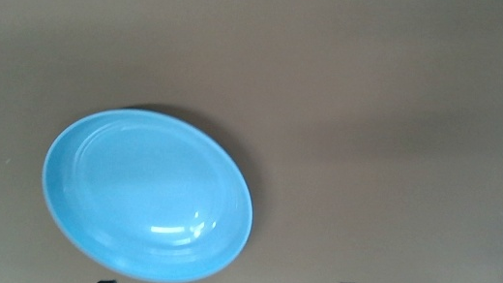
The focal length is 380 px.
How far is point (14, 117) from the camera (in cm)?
34.7
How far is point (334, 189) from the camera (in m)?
0.36
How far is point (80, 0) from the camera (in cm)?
29.0
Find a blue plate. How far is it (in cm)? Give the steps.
Location: (143, 192)
Edge pixels: (51, 147), (244, 244)
Span in pixels = sqrt((244 - 51)^2 + (244 - 147)^2) = 216 px
Real span ≈ 20.1 cm
Depth = focal length * real span / span in pixels = 380 * 20.1 / 216 = 35.4 cm
